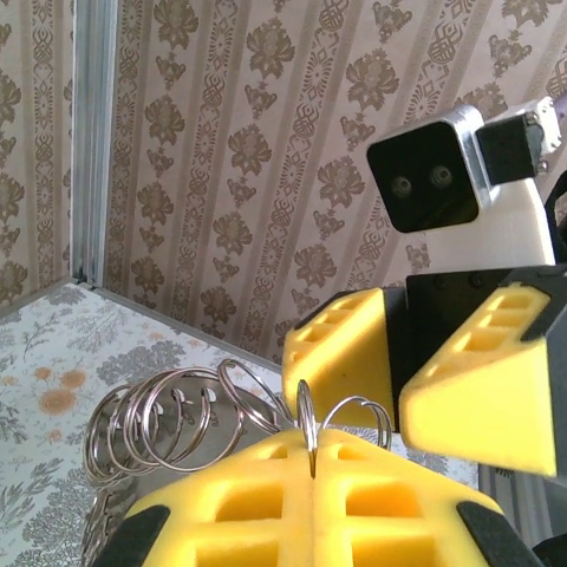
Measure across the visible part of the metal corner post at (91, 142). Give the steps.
Real size ~ 5.6 cm
Endpoints: (72, 142), (110, 143)
Size in the image = sqrt((110 - 72)**2 + (143 - 142)**2) = 38 px
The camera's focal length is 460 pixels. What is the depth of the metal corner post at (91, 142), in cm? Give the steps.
Depth = focal length * real size / size in the image = 460 * 5.6 / 38 = 67.8 cm
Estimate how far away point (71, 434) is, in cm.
52.7
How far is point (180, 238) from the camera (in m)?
0.761
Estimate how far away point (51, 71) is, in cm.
62.7
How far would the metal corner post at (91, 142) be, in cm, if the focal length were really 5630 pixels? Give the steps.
Depth = focal length * real size / size in the image = 5630 * 5.6 / 38 = 829.7 cm
